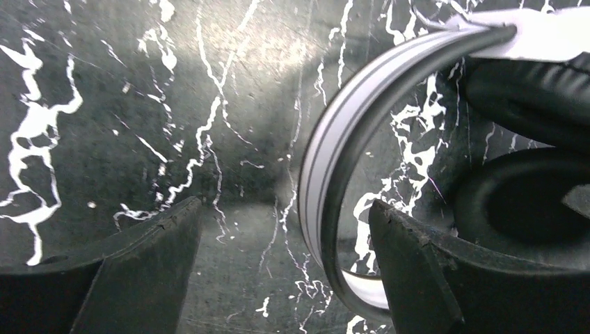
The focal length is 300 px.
[request] Looking at the image, how far left or right of the fingertips is the headset seen at <541, 110>, in meters? Answer in a sentence.
[reply] The off-center distance of the headset seen at <541, 110> from the gripper centerline is 0.142 m right.
[request] What is the remaining forward travel for the fingers to reach the headset seen at <541, 110>, in meters? Answer in a sentence.
[reply] The along-axis distance from the fingertips to the headset seen at <541, 110> works out to 0.048 m.
[request] For alignment with the black ear cushion seen at <519, 218>, what lateral step should the arm take, in meters? Answer in a sentence.
[reply] The left-right offset of the black ear cushion seen at <519, 218> with respect to the end effector is 0.144 m right.
[request] How far back from the lens is the black ear cushion seen at <519, 218>, in meters? Answer in a sentence.
[reply] In camera coordinates, the black ear cushion seen at <519, 218> has a depth of 0.183 m.
